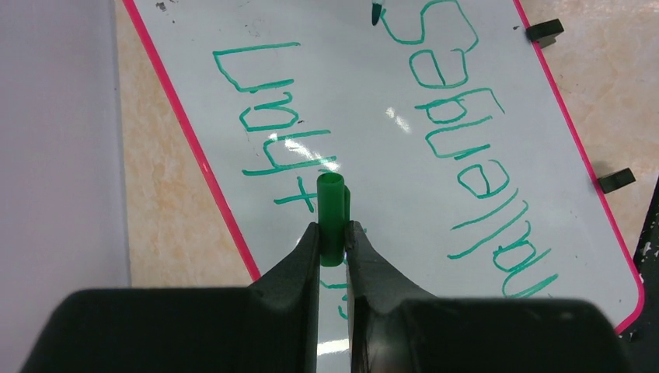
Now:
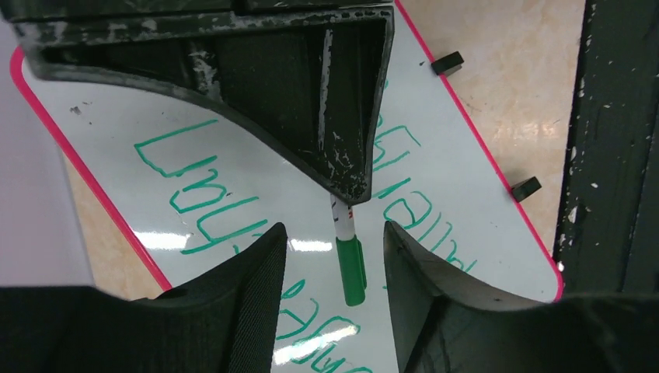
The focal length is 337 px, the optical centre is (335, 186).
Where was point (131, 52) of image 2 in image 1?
moved
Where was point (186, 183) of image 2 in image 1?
[259, 102]
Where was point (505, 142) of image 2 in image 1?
[594, 129]
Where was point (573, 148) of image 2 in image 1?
out of view
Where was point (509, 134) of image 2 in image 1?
[600, 121]
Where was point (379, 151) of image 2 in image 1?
[461, 110]
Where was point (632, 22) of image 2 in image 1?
out of view
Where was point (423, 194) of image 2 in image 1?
[501, 165]
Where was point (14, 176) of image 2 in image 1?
[74, 113]
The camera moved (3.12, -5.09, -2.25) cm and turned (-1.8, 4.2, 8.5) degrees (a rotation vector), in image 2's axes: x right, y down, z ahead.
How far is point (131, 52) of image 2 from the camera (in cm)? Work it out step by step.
Match in image 1: it moved, so can't triangulate
Depth ≈ 8.7 cm
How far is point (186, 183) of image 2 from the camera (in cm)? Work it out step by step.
Match in image 1: (259, 102)
Lens distortion: small
With the camera's turn undone = (259, 102) rotated by (1.8, -4.2, -8.5) degrees = (219, 103)
Shift in y = 103 - 183 = -80 px
Pixels from centre = 103 - 186 = -83 px
Depth = (focal length * move down - pixels from centre * move ahead) / shift = (337 * (-5.09) - (-83) * (-2.25)) / (-80) = (-1715.33 - 186.75) / (-80) = -1902.08 / (-80) = 23.8 cm
